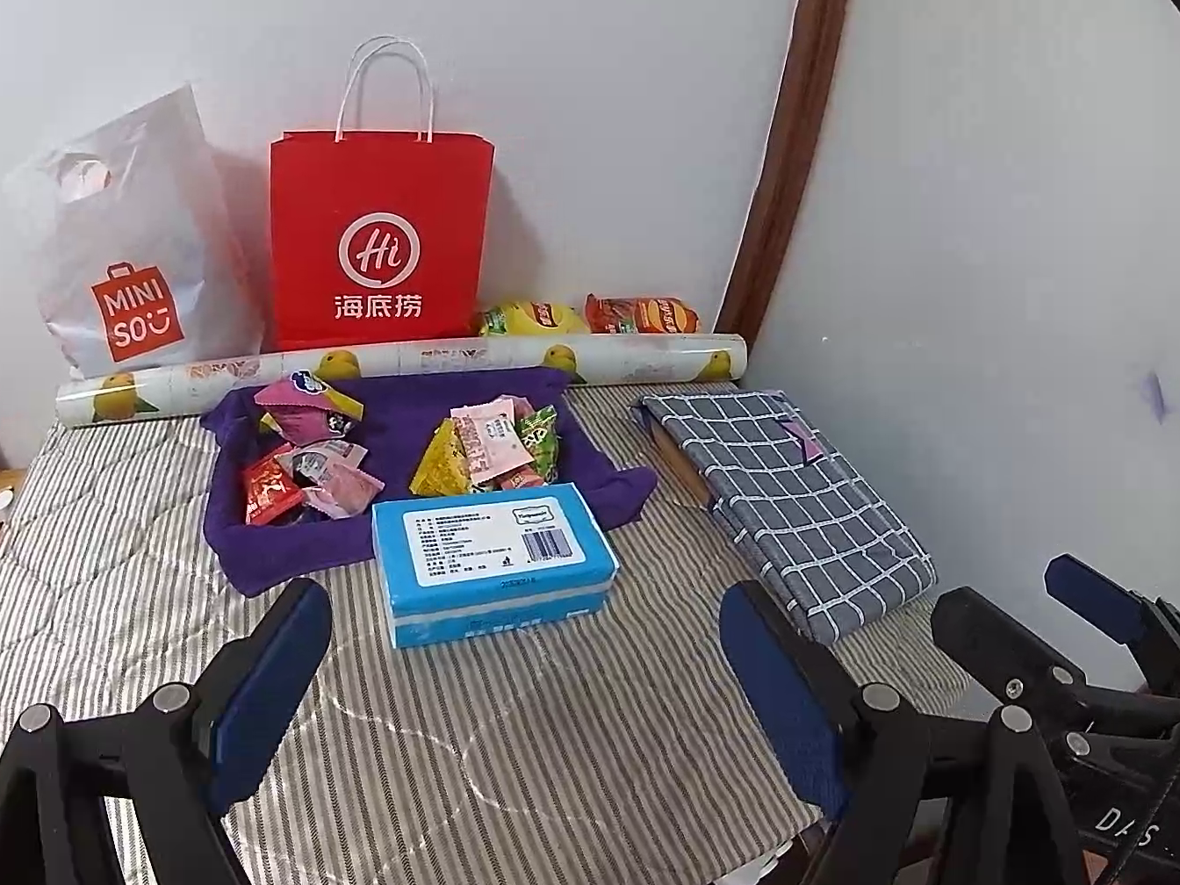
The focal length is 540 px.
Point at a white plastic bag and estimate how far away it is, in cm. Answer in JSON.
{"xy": [122, 219], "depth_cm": 36.3}
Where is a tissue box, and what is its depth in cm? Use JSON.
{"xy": [502, 559], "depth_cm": 34.6}
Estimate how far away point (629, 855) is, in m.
0.242
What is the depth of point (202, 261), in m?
0.436
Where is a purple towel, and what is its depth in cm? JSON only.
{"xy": [405, 409], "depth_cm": 55.2}
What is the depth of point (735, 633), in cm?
10.3
